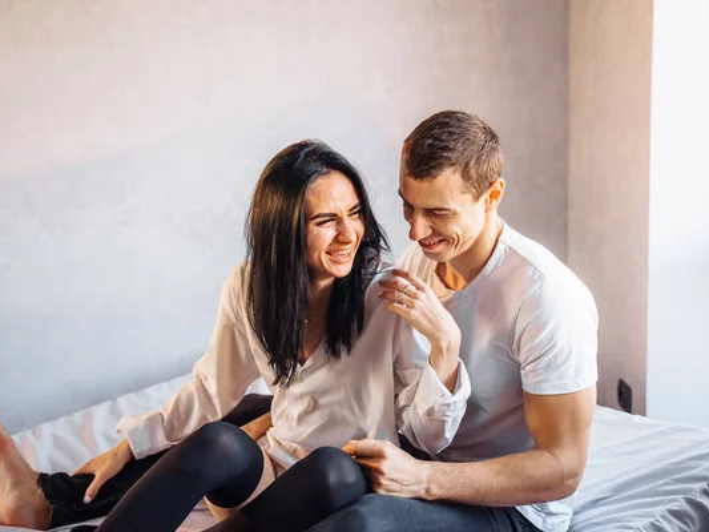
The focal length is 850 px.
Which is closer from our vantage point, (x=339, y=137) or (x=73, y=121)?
(x=73, y=121)

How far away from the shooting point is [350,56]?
2.57m

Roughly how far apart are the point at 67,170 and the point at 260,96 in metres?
0.58

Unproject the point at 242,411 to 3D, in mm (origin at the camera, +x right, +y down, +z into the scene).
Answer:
(-247, 322, 1885)

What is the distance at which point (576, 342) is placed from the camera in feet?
4.40

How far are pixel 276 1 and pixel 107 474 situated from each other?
1424 millimetres

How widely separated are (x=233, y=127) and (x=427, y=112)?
67 cm

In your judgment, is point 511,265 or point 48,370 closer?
point 511,265

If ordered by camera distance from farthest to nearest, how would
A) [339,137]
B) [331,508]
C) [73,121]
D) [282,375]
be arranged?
[339,137]
[73,121]
[282,375]
[331,508]

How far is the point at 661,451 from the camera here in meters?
1.73

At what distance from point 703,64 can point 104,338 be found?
178 cm

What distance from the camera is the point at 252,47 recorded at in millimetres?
2411

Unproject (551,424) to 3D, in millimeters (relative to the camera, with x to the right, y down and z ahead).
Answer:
(308, 249, 1339)

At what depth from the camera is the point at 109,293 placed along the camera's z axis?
7.65ft

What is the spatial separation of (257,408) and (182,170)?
0.80 metres

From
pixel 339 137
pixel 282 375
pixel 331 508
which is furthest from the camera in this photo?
pixel 339 137

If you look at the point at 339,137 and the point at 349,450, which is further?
the point at 339,137

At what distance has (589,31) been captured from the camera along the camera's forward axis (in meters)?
2.70

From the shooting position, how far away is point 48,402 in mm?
2300

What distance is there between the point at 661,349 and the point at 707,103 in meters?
0.68

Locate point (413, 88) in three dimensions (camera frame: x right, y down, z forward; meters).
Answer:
(0.19, -0.56, 2.70)

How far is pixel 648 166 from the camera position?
2.33 metres

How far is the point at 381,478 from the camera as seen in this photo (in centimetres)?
131
